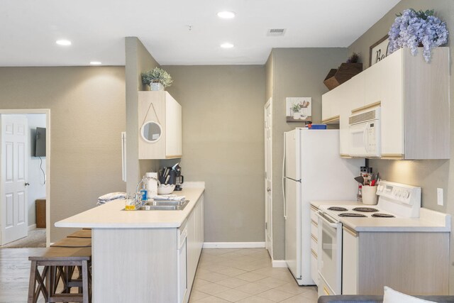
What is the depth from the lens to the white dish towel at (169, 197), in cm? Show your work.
Edges: (154, 196), (185, 198)
Physical size parallel to the image plane ~ 32.4 cm
Size in pixels = sqrt((185 - 154)**2 + (198 - 196)**2) = 31 px
Focal length ~ 350 px
Depth = focal length * physical size / size in pixels = 350 * 32.4 / 31 = 365.8 cm
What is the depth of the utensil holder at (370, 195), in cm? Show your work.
Edges: (369, 185), (369, 205)
Physical size parallel to the image plane ~ 18.5 cm
Size in pixels = 205 - 185 = 20 px
Depth = focal length * physical size / size in pixels = 350 * 18.5 / 20 = 323.8 cm
